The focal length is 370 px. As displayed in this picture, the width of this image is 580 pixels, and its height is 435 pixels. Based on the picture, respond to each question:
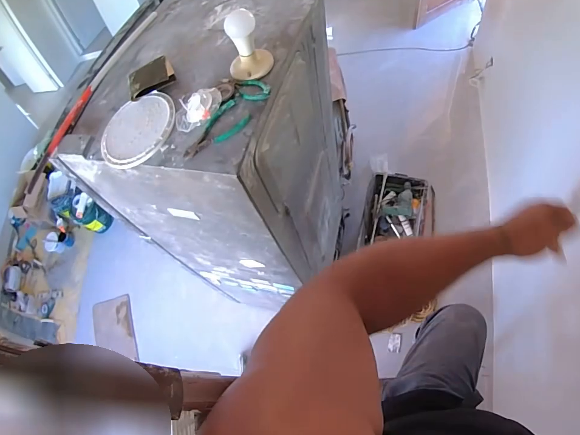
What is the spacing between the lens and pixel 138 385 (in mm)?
174

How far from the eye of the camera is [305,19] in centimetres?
91.9

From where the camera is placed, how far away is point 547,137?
154.9 centimetres

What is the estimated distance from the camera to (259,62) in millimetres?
820

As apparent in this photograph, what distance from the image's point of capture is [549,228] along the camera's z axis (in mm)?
363

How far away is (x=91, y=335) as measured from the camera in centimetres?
275.7

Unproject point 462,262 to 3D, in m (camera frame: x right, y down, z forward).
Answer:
(0.174, 0.046, 0.349)

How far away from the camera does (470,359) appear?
0.558 metres

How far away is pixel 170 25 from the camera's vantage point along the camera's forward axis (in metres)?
1.004

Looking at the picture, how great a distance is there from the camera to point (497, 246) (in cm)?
35.5
